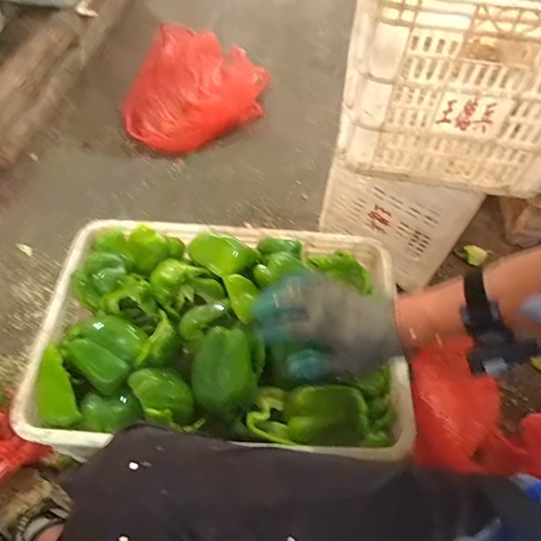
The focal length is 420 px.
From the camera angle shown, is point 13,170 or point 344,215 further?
point 13,170

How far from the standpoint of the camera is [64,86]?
1.322 m

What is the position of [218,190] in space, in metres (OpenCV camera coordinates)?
(-0.138, -0.213, 1.114)

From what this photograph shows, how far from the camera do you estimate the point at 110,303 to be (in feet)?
2.084

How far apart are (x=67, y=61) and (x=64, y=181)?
0.471 m

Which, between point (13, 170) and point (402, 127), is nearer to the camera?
point (402, 127)

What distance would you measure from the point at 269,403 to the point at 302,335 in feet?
0.449

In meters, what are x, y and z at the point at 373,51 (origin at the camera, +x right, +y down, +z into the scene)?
(0.133, -0.284, 0.546)

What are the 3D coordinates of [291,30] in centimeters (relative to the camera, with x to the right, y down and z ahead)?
(7.3, -83.0, 145.8)

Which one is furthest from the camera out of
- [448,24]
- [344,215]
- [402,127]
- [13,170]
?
[13,170]

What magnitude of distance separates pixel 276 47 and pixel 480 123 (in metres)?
0.979

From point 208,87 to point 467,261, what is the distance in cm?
89.8

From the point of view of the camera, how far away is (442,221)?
0.784m

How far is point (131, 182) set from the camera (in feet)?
3.705

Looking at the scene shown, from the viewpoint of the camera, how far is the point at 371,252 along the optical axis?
0.714 metres

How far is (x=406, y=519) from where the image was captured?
14.90 inches

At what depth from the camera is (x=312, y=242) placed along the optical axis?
0.719 m

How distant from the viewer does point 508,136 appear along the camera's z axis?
2.008 ft

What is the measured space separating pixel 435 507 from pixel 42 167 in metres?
1.178

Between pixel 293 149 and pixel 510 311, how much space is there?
0.922 metres

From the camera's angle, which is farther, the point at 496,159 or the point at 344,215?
the point at 344,215

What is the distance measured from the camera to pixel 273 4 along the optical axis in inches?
67.55

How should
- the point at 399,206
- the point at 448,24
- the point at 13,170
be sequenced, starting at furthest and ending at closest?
the point at 13,170
the point at 399,206
the point at 448,24
